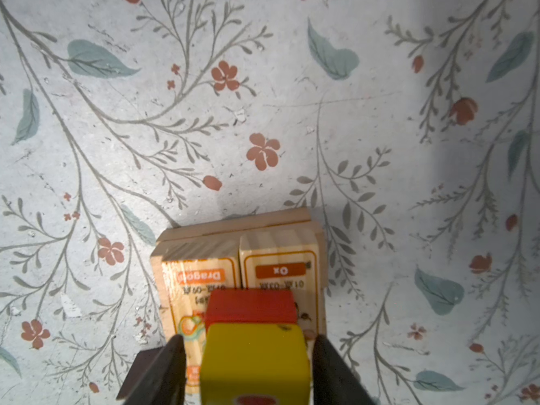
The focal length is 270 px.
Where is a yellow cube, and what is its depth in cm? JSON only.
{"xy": [256, 361], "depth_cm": 7.3}
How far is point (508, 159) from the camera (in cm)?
13.1
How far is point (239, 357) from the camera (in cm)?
7.4
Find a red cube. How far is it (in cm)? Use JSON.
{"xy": [252, 306], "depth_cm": 9.3}
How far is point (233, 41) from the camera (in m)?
0.120
